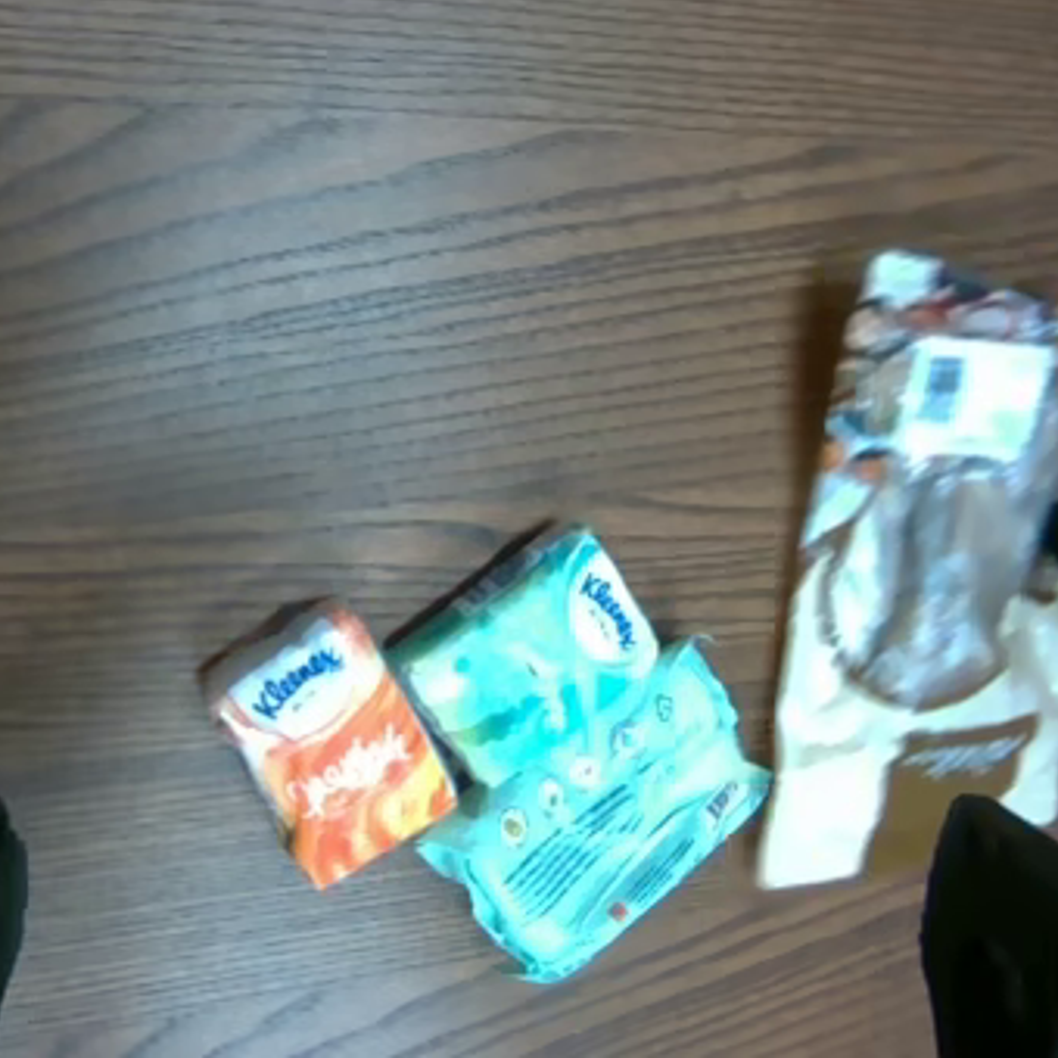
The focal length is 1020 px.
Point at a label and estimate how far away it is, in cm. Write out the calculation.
Position in the image: (975, 387)
Endpoints: (969, 455), (980, 340)
Size in the image = √((980 - 969)² + (455 - 340)²) = 116 px
Physical size ≈ 4.0 cm
Distance = focal length · physical size / size in the image = 1020 · 4.0 / 116 = 35.2 cm
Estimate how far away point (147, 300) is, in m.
0.297
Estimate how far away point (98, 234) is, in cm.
29.0
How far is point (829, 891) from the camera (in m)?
0.401
